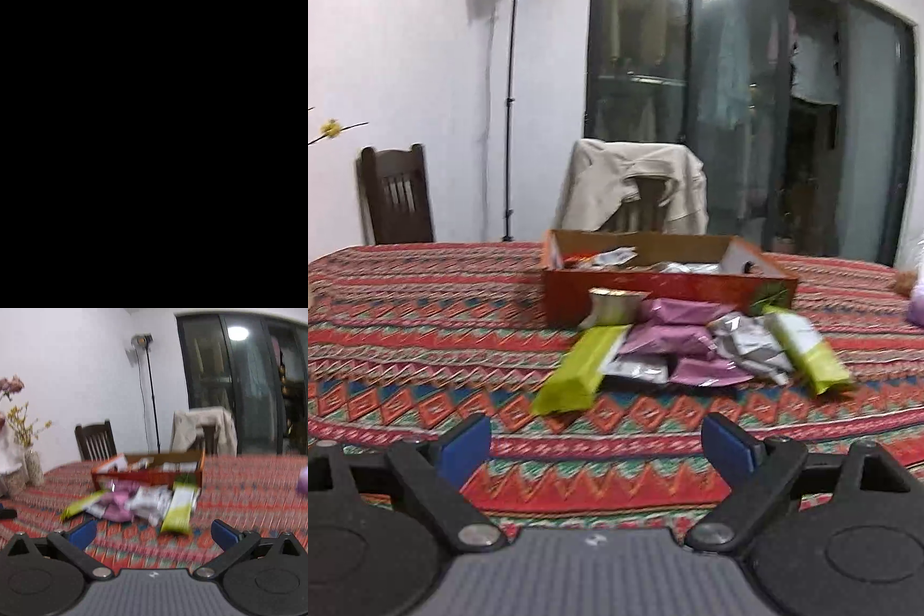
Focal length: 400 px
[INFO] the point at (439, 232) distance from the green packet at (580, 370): 1.276 m.
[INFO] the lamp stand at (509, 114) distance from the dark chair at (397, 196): 0.948 m.
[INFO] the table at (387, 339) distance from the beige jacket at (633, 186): 1.168 m.
